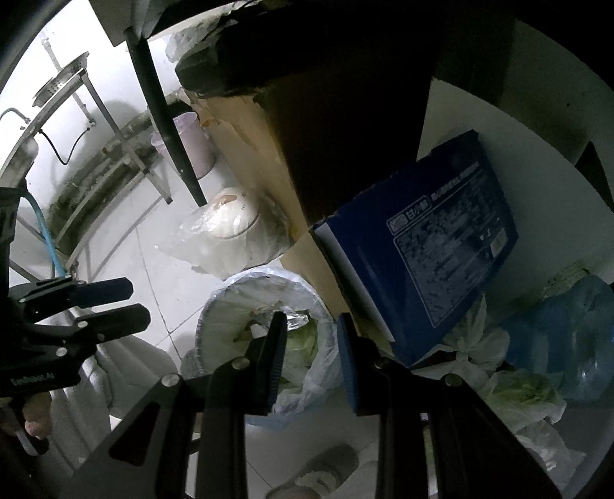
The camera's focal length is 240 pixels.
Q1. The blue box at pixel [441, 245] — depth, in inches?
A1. 8.6

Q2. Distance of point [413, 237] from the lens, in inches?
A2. 8.3

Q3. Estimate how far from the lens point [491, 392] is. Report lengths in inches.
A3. 9.1

